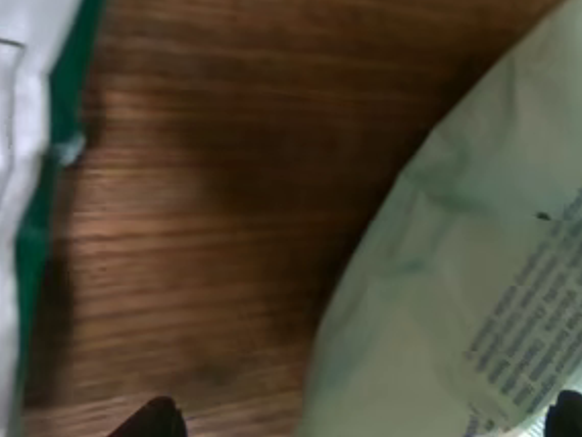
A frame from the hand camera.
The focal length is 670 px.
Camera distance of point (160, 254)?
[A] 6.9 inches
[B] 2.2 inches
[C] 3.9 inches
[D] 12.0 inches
[C] 3.9 inches

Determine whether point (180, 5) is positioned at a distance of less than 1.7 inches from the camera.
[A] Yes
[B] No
[B] No

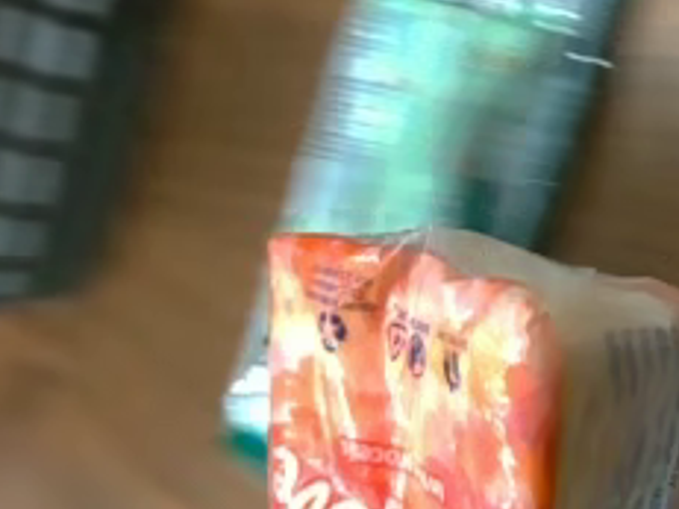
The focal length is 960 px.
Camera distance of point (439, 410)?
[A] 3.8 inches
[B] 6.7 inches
[A] 3.8 inches

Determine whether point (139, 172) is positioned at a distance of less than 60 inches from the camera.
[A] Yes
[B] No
[A] Yes

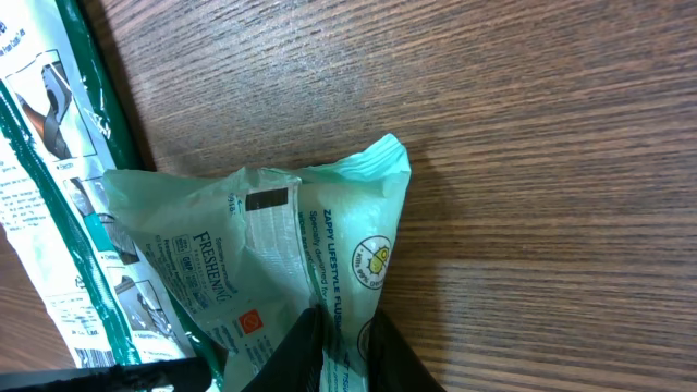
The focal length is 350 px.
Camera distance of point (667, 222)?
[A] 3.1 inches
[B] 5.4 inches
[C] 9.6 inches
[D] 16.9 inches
[A] 3.1 inches

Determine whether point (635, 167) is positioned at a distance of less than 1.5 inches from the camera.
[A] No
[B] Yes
[A] No

